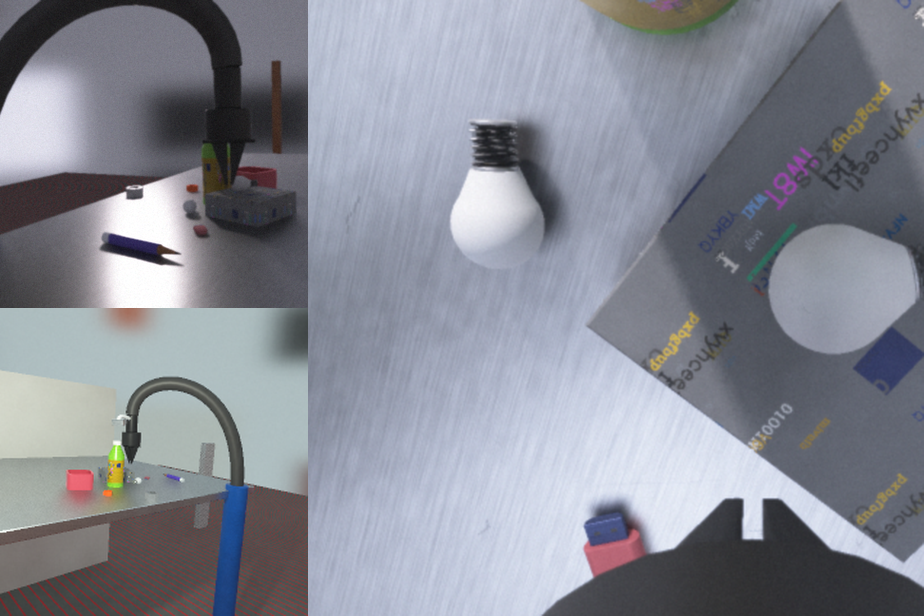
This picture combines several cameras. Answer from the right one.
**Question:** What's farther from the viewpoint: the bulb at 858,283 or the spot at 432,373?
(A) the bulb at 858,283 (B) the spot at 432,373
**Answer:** B

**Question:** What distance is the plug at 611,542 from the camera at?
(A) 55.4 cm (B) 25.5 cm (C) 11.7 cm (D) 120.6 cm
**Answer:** B

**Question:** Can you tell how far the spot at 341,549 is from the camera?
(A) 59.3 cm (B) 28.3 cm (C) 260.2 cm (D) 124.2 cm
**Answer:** B

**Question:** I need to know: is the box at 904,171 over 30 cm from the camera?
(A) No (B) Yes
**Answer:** A

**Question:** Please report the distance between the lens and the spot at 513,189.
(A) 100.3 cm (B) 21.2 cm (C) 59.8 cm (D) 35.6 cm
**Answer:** B

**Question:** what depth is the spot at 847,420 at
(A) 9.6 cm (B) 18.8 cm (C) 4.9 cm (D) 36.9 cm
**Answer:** B

